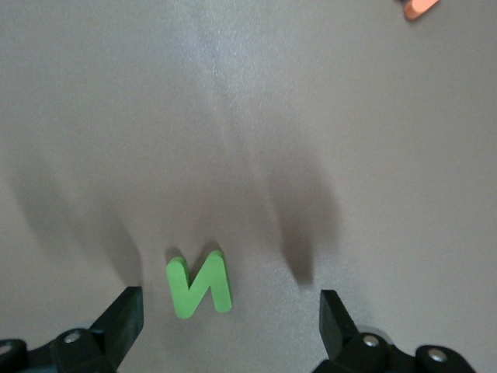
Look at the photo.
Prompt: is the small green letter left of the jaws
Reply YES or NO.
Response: YES

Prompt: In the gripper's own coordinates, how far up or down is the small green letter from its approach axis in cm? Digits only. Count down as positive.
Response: -0.8

